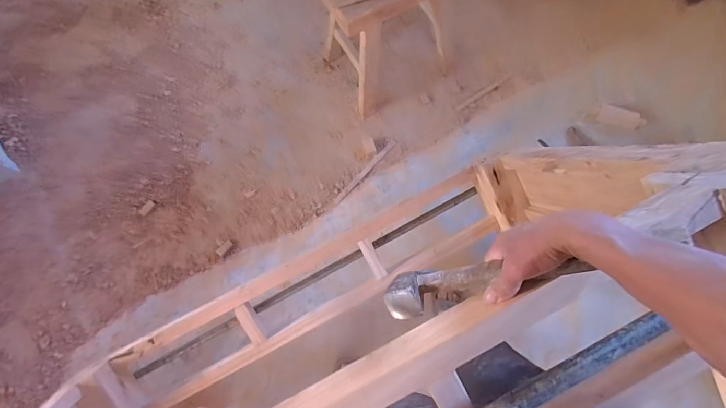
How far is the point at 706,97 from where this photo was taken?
51.38 inches

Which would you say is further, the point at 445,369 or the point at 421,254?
the point at 421,254

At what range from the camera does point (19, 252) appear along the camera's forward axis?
1492 millimetres

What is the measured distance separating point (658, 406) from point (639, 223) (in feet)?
4.025

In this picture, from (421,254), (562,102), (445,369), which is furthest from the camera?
(562,102)

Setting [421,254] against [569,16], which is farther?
[569,16]

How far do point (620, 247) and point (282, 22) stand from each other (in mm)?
1742

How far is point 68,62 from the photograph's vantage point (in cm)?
171.3

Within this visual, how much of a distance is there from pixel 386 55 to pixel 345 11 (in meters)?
0.505

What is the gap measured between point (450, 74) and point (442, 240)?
2.370ft

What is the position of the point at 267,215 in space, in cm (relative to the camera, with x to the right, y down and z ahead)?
(-36.4, 4.3, 146.5)

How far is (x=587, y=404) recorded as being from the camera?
0.458m

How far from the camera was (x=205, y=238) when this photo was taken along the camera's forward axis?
1477 millimetres

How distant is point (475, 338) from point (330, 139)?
1.206 m

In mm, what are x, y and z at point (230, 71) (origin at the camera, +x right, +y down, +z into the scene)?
(-573, -571, 1654)

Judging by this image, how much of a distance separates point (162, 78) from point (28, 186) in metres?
0.687

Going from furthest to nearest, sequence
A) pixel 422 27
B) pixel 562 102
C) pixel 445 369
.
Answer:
pixel 422 27, pixel 562 102, pixel 445 369

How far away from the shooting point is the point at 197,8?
1.756m

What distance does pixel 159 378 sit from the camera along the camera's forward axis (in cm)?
124.0

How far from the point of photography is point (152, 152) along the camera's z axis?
5.131ft

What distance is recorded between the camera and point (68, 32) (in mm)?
1760

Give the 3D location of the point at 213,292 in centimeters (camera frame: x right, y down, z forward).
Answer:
(-52.4, 31.3, 134.7)

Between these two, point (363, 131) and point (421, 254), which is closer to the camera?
point (421, 254)
